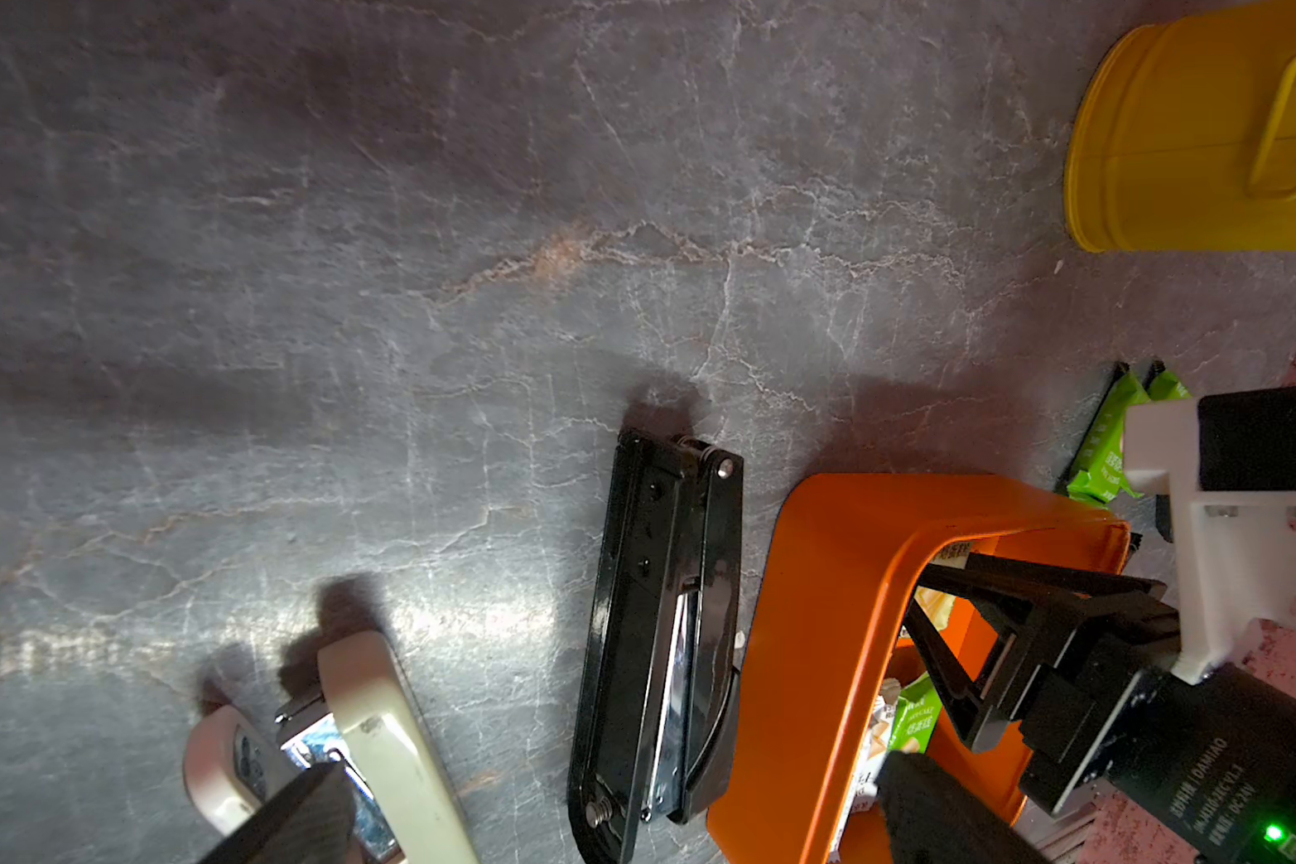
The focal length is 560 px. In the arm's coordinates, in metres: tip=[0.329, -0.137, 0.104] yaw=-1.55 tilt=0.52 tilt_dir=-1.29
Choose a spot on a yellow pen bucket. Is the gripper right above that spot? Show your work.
Yellow pen bucket: at (1245, 138)
Spot straight below the gripper: (471, 552)
Error right in the image ≈ 0.283 m
Error up in the image ≈ 0.117 m
Image right, in the arm's axes = (cos(yaw), sin(yaw)) = (cos(-1.55), sin(-1.55)) = (0.021, -1.000)
Image up, in the arm's axes = (-sin(yaw), cos(yaw)) = (1.000, 0.021)
Move = error right × image right + error up × image up = 0.283 × (0.021, -1.000) + 0.117 × (1.000, 0.021) = (0.123, -0.281) m
Target = tip + move = (0.329, -0.137) + (0.123, -0.281) = (0.452, -0.418) m
Distance to move = √(0.123² + (-0.281)²) = 0.307 m
Lined up (within 0.02 m)? 0.307 ≥ 0.02, so no
